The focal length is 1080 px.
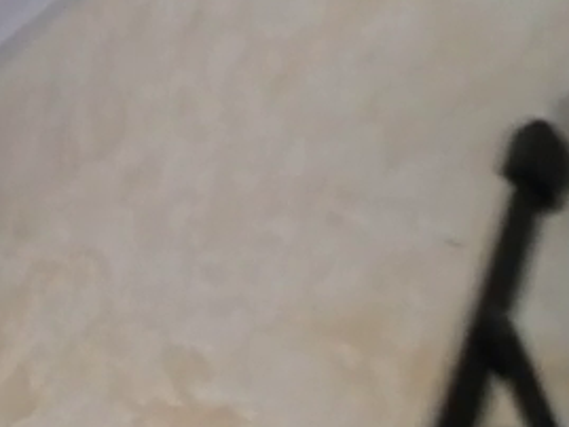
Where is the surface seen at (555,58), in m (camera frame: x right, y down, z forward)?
(0.065, -0.037, 0.254)

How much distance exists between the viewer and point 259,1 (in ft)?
1.193

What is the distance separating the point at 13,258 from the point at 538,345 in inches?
10.92

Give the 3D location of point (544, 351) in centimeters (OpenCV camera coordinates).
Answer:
(5.6, 2.9, 22.9)

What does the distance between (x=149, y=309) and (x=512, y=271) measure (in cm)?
18.2

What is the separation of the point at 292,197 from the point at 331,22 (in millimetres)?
57

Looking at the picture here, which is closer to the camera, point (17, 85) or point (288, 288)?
point (288, 288)

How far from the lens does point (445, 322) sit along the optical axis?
0.833ft

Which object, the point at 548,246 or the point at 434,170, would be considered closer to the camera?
the point at 548,246

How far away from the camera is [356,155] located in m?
0.299

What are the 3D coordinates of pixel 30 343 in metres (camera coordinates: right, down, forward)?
(-0.099, 0.051, 0.413)

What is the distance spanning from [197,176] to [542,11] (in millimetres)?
138

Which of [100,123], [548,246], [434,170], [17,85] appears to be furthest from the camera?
[17,85]

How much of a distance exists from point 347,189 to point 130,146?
129 millimetres

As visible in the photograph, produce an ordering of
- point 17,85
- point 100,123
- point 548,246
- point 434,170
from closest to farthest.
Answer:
point 548,246
point 434,170
point 100,123
point 17,85

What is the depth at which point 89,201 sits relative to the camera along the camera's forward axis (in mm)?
412

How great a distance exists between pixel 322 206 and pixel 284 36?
0.070 metres

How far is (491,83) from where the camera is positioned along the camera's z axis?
26.7 cm

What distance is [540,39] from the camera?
25.9cm

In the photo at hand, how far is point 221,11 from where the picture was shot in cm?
38.2

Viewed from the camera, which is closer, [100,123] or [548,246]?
[548,246]

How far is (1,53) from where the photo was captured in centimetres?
56.1

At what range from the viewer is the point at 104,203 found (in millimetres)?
403
